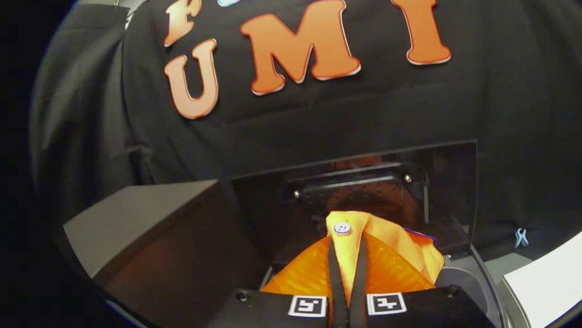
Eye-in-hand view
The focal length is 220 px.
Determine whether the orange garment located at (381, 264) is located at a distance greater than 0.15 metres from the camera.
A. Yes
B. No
B
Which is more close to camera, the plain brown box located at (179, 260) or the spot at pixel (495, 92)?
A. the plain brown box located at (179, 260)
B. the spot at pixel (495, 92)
A
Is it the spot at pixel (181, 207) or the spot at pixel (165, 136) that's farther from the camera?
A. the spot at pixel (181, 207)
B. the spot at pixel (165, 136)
B
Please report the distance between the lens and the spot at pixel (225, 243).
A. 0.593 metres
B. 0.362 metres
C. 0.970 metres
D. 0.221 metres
B
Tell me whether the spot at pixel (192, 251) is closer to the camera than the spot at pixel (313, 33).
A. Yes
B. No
A
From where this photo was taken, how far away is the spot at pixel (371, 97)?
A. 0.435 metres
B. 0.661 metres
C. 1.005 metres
B
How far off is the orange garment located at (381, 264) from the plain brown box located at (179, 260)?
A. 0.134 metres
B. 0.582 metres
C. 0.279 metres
C
